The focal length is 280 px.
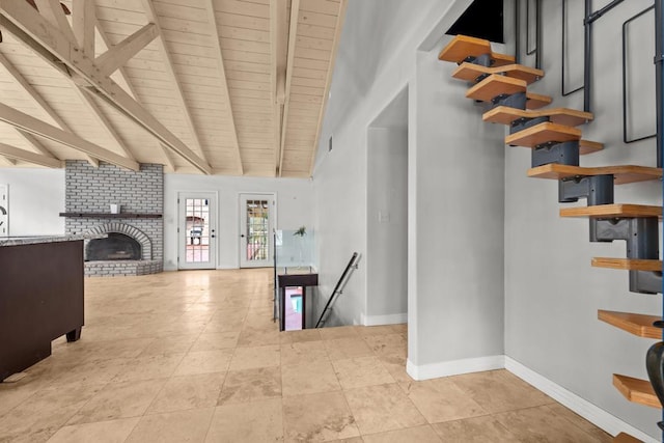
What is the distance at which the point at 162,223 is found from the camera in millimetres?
7367

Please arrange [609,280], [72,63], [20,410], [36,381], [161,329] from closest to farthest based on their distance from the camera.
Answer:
[609,280] < [20,410] < [36,381] < [72,63] < [161,329]

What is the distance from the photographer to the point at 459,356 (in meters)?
2.04

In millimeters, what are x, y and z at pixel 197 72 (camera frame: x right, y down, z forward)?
(-1929, -2145, 4035)

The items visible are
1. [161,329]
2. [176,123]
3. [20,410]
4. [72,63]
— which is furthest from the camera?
[176,123]

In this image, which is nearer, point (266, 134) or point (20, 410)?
point (20, 410)

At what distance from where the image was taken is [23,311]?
2.11m

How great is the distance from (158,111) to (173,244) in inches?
150

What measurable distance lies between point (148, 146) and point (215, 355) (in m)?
5.90

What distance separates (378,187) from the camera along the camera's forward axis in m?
3.03

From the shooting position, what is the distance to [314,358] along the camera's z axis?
2293 millimetres

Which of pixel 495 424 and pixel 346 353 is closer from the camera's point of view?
pixel 495 424

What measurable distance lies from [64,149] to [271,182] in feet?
15.4

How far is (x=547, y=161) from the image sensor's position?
1457 mm

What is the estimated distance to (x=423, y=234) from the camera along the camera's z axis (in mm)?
1993

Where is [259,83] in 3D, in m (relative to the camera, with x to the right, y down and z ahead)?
(-1.10, -2.10, 4.29)

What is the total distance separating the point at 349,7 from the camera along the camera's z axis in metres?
3.19

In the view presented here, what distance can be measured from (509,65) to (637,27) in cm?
51

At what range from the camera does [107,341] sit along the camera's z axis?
8.99 ft

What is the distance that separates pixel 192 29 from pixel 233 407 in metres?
3.94

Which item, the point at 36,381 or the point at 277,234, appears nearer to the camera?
the point at 36,381

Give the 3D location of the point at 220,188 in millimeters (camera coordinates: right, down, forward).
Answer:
(-3054, -909, 7695)

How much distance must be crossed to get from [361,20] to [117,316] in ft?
15.0
